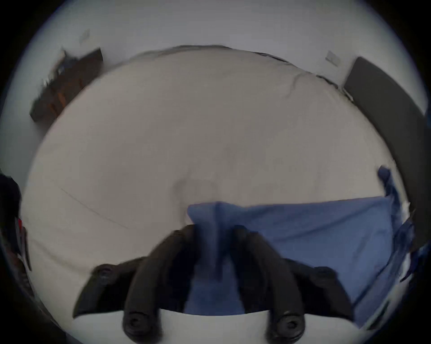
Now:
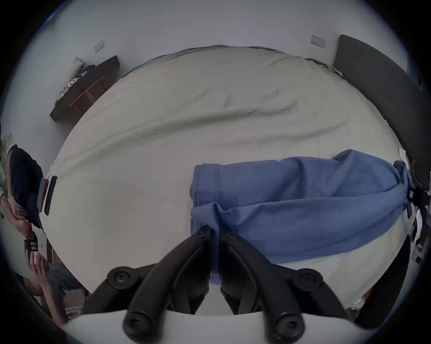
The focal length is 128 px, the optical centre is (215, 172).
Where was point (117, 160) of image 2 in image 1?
out of view
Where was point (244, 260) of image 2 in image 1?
on the gripper
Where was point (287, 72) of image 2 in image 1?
[317, 105]
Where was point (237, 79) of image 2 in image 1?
[252, 128]
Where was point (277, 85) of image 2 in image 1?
[321, 156]
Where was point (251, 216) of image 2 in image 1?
moved
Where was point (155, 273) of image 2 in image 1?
on the gripper
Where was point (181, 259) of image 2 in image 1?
on the gripper
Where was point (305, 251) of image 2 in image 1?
moved
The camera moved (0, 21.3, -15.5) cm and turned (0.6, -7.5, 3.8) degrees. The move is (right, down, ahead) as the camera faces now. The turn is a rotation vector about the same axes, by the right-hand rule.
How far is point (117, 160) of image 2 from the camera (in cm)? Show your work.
In image 1: out of view, so can't triangulate
Depth ≈ 19.3 cm
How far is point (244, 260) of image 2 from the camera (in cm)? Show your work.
In image 1: it moves with the camera, so can't triangulate
Depth ≈ 6.0 cm
